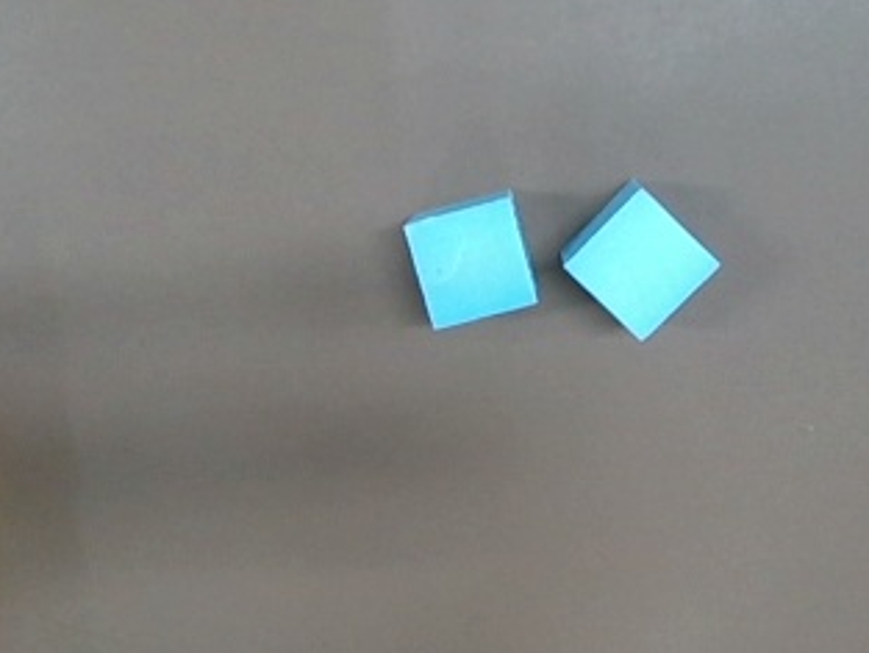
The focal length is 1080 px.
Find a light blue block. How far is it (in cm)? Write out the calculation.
Pixel: (637, 259)
Edge pixels: (595, 220), (681, 303)
Span in the image = √((681 - 595)² + (303 - 220)²) = 120 px
True span ≈ 6.5 cm
Distance from the camera = focal length × true span / span in the image = 1080 × 6.5 / 120 = 58.5 cm
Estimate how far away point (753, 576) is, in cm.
66.9
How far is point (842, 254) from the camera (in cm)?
62.6
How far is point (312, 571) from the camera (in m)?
0.686
